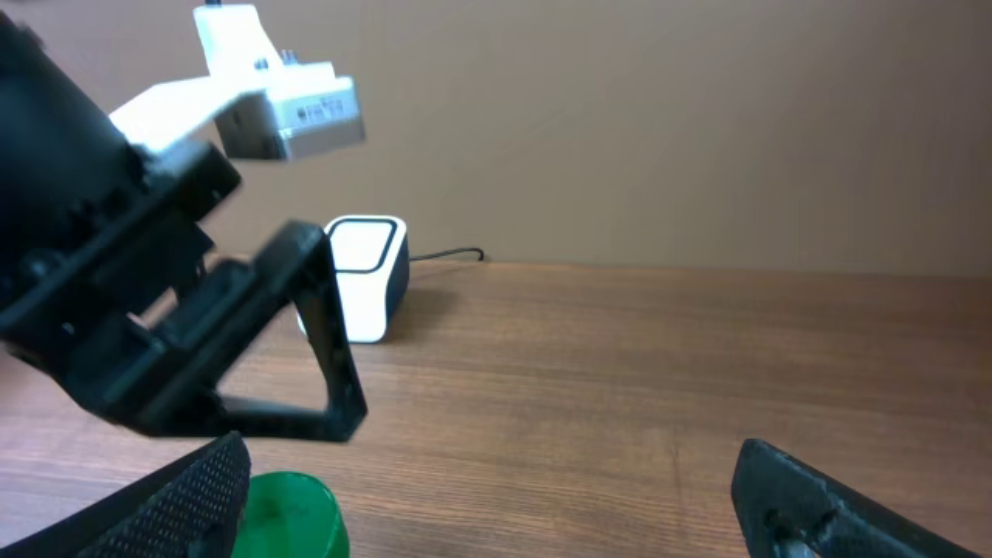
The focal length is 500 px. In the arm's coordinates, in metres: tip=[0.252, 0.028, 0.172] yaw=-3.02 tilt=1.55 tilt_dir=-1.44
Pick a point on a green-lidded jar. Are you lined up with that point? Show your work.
Green-lidded jar: at (290, 524)
Going straight down, the gripper lands: below the picture
Offset right in the picture ≈ -0.085 m
Offset up in the picture ≈ 0.070 m
Picture right, in the arm's axes = (cos(yaw), sin(yaw)) = (cos(-3.02), sin(-3.02)) = (-0.993, -0.121)
Picture up, in the arm's axes = (-sin(yaw), cos(yaw)) = (0.121, -0.993)
Move = offset right × picture right + offset up × picture up = -0.085 × (-0.993, -0.121) + 0.070 × (0.121, -0.993) = (0.093, -0.059) m
Goal = tip + move = (0.252, 0.028) + (0.093, -0.059) = (0.345, -0.031) m
Length of the move = √(0.093² + (-0.059)²) = 0.110 m
Lined up (within 0.02 m)? 0.110 ≥ 0.02, so no
